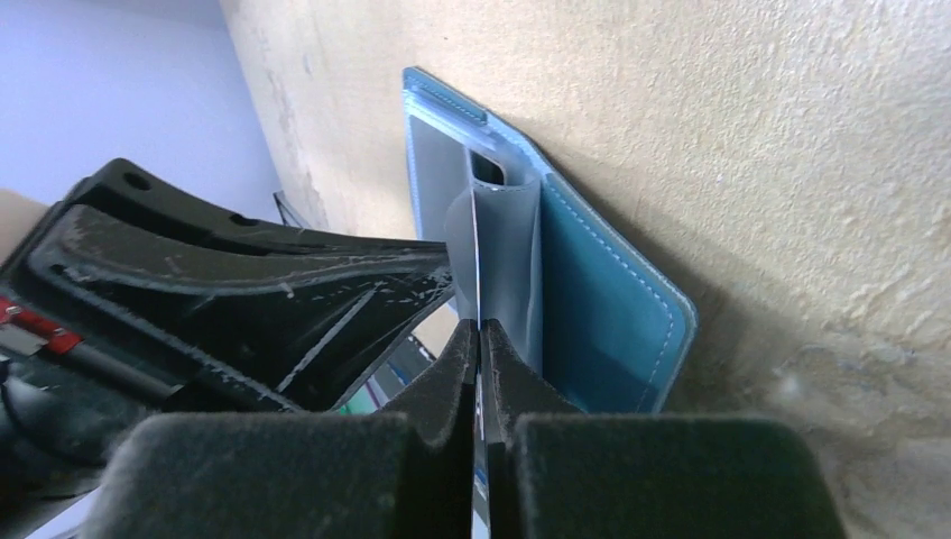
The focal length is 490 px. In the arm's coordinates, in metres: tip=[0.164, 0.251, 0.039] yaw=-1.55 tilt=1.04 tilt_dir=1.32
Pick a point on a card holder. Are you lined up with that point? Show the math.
Card holder: pixel (596, 314)
Where the gripper would land, going straight down: (533, 304)
Error right in the picture: about 0.025 m
Error up in the picture: about 0.012 m (measured parallel to the ground, though from here the point appears below the landing spot)
Picture right, in the arm's axes = (cos(yaw), sin(yaw)) = (cos(-1.55), sin(-1.55)) = (0.021, -1.000)
Picture up, in the arm's axes = (-sin(yaw), cos(yaw)) = (1.000, 0.021)
Move = error right * picture right + error up * picture up = 0.025 * (0.021, -1.000) + 0.012 * (1.000, 0.021) = (0.013, -0.025) m
Goal = tip + move = (0.164, 0.251) + (0.013, -0.025) = (0.177, 0.226) m
Length of the move = sqrt(0.013^2 + (-0.025)^2) = 0.028 m
Lined up (within 0.02 m)? 0.028 >= 0.02, so no
